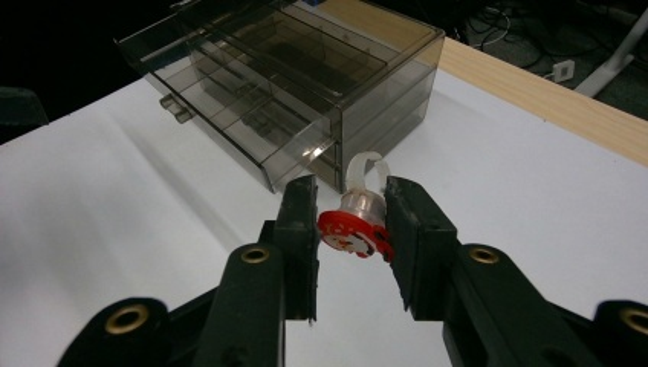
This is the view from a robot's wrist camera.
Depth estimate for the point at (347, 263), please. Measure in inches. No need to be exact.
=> It's roughly 11 inches from the lens.
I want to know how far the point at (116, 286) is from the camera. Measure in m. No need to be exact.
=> The camera is 0.27 metres from the point at (116, 286).
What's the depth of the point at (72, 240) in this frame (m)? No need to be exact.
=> The depth is 0.29 metres.
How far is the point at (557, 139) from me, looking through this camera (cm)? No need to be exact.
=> Depth: 33 centimetres.
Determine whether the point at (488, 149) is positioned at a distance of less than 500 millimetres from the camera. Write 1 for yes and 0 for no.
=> 1
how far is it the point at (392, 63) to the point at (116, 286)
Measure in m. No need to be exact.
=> Just about 0.28 metres.
